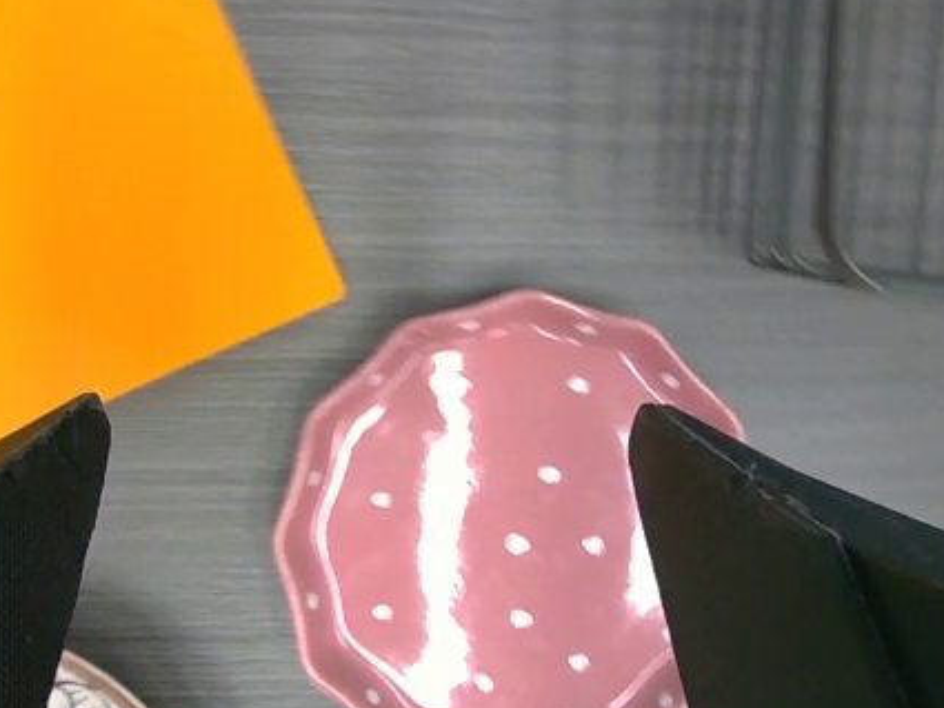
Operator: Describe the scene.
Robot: A shiny pink plate with white dots and a scalloped rim sits on a grey, wood-grained surface between two dark gripper fingers. A flat orange item lies at the upper left, and a dark wire mesh object is at the upper right. The edge of a round, pale patterned item shows at the lower left.
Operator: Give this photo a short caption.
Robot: Pink polka-dot plate beneath a gripper
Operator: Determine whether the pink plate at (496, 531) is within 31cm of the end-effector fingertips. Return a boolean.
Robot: true
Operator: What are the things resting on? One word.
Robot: Table
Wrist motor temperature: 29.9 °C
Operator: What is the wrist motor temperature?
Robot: 29.9 °C
